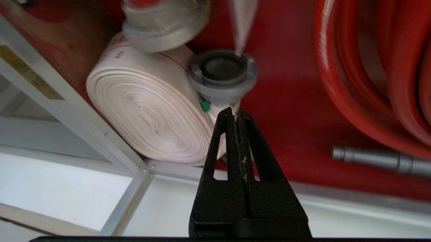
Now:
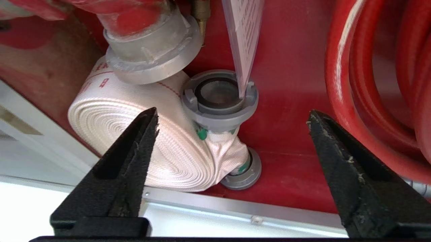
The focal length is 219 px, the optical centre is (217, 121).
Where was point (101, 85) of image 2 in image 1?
[116, 56]
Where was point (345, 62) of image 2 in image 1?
[331, 33]
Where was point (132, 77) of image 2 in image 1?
[145, 45]
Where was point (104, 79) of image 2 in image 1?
[119, 51]
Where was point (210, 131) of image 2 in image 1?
[212, 104]
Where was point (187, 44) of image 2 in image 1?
[194, 18]
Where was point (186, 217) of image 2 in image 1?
[189, 188]
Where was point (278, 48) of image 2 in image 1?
[278, 28]
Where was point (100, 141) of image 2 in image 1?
[112, 112]
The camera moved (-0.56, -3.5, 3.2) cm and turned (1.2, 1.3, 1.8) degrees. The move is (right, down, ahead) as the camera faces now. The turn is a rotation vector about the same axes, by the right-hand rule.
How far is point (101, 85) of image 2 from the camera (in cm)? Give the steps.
Same point in image 1: (116, 56)
Lens distortion: small
Corrected for the turn = (116, 56) rotated by (-1.2, -1.3, -1.8) degrees = (109, 64)
Shift in y = 64 - 85 = -21 px
Pixels from centre = 64 - 121 = -57 px
Depth = (focal length · move down - pixels from centre · move ahead) / shift = (219 · (-3.5) - (-57) · 3.2) / (-21) = (-766.5 - (-182.4)) / (-21) = -584.1 / (-21) = 27.8 cm
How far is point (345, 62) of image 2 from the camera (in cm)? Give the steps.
Same point in image 1: (331, 33)
Lens distortion: small
Corrected for the turn = (331, 33) rotated by (-1.2, -1.3, -1.8) degrees = (321, 36)
Shift in y = 36 - 62 = -26 px
Pixels from centre = 36 - 121 = -85 px
Depth = (focal length · move down - pixels from centre · move ahead) / shift = (219 · (-3.5) - (-85) · 3.2) / (-26) = (-766.5 - (-272)) / (-26) = -494.5 / (-26) = 19.0 cm
